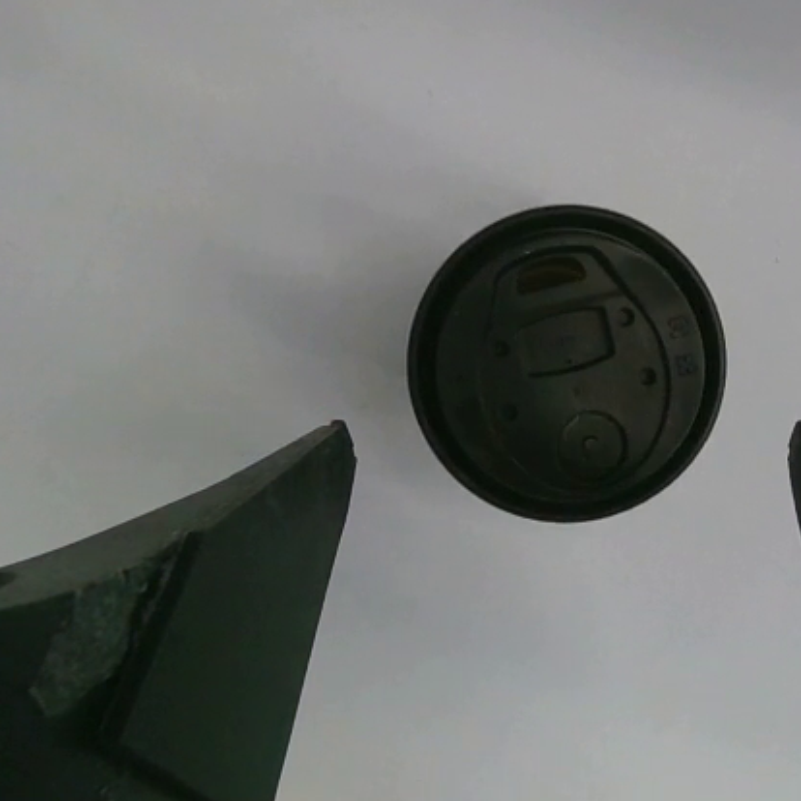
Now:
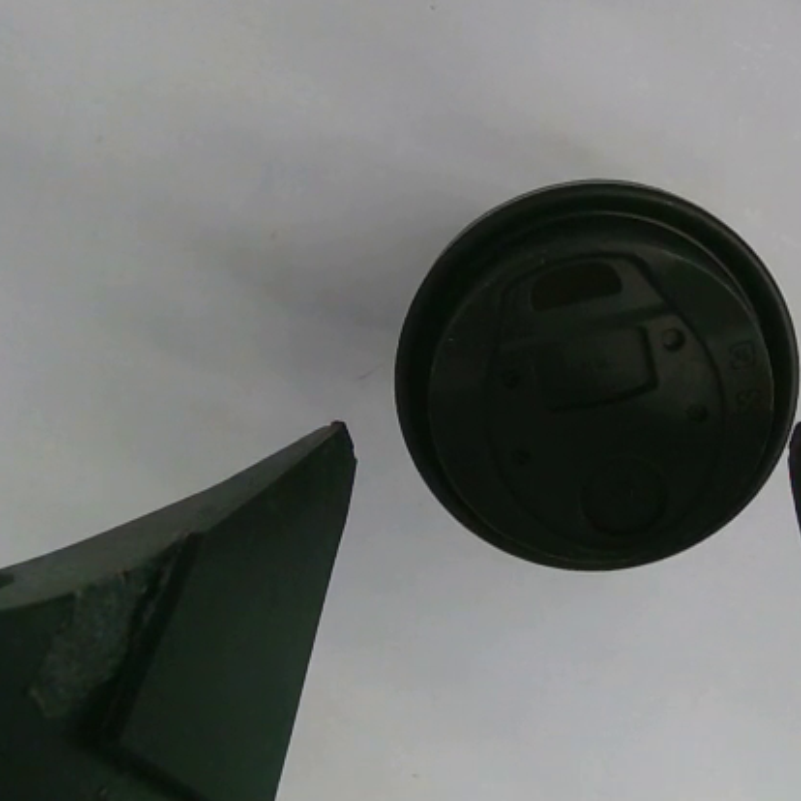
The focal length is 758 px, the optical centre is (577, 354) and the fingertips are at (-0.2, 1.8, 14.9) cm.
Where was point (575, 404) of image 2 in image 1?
[551, 368]
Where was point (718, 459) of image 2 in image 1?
[665, 414]
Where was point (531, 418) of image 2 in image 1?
[517, 378]
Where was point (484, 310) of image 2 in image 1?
[481, 291]
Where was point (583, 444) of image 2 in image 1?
[558, 400]
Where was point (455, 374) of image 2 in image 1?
[457, 345]
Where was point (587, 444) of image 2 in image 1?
[561, 400]
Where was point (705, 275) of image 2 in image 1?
[648, 265]
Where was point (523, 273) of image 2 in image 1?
[510, 262]
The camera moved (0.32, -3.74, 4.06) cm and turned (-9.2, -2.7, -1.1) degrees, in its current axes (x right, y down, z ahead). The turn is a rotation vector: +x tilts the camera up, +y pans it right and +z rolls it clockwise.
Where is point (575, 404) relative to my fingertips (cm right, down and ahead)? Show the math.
In image 1: (551, 368)
Lens distortion: small
Corrected for the turn = (551, 368) rotated by (9.2, 2.7, 1.1) degrees = (588, 245)
Parallax in y = 245 - 404 = -159 px
Pixels from centre = 245 - 354 = -109 px
Depth = (focal length * move down - pixels from centre * move ahead) / parallax = (758 * (-3.74) - (-109) * 4.06) / (-159) = (-2834.92 - (-442.54)) / (-159) = -2392.38 / (-159) = 15.0 cm
Right of the camera = (x - centre x) * depth / focal length = (575 - 577) * 15.0 / 758 = 0.0 cm
Down from the camera = (y - centre y) * depth / focal length = (404 - 354) * 15.0 / 758 = 1.0 cm
From the fingertips = (right, down, depth) - fingertips = (0.0, 1.0, 15.0) - (-0.2, 1.8, 14.9) = (0.2, -0.8, 0.1) cm
Between the fingers? maybe
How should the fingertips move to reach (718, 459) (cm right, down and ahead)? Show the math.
In image 1: (665, 414)
Lens distortion: small
Corrected for the turn = (665, 414) rotated by (9.2, 2.7, 1.1) degrees = (701, 294)
Parallax in y = 294 - 459 = -165 px
Pixels from centre = 294 - 354 = -60 px
Depth = (focal length * move down - pixels from centre * move ahead) / parallax = (758 * (-3.74) - (-60) * 4.06) / (-165) = (-2834.92 - (-243.6)) / (-165) = -2591.32 / (-165) = 15.7 cm
Right of the camera = (x - centre x) * depth / focal length = (718 - 577) * 15.7 / 758 = 2.9 cm
Down from the camera = (y - centre y) * depth / focal length = (459 - 354) * 15.7 / 758 = 2.2 cm
From the fingertips = (right, down, depth) - fingertips = (2.9, 2.2, 15.7) - (-0.2, 1.8, 14.9) = (3.1, 0.4, 0.8) cm
Between the fingers? maybe
